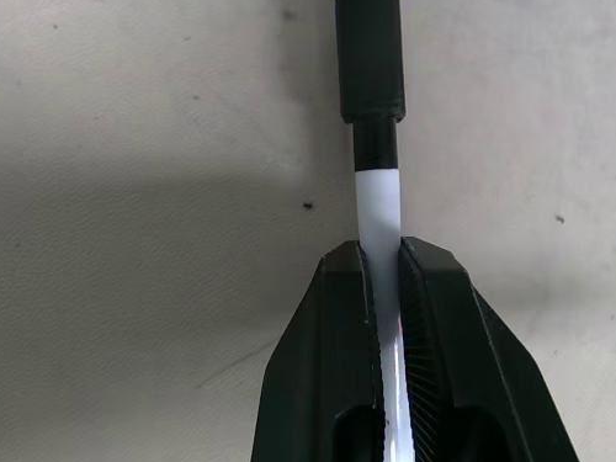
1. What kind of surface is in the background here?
A pale, lightly textured surface with dark specks
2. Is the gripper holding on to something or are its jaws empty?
Holding something
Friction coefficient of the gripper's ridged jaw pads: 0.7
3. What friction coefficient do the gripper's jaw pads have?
0.7
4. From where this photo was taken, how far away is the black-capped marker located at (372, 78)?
0.089 m
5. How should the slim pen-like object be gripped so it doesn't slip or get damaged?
Gently but firmly, around its barrel
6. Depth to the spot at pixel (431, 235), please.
0.101 m
